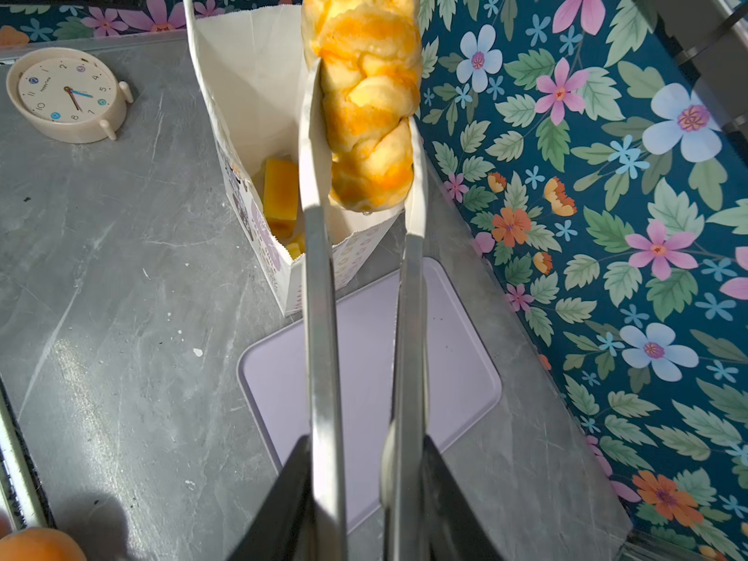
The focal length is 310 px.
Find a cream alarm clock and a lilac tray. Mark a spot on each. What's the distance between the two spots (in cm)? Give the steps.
Cream alarm clock: pixel (68, 94), depth ~ 44.4 cm
Lilac tray: pixel (464, 380), depth ~ 54.4 cm
Gap in the image plane ~ 71.9 cm
Depth gap = 54.4 - 44.4 = 10.0 cm
Total distance = sqrt(gap in the image plane**2 + depth gap**2) = sqrt(71.9**2 + 10.0**2) = 72.6 cm
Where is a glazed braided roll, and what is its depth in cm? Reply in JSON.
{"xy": [361, 36], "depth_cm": 13.4}
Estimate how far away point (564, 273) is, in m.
0.535
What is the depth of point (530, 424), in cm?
56.5
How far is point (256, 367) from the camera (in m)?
0.448
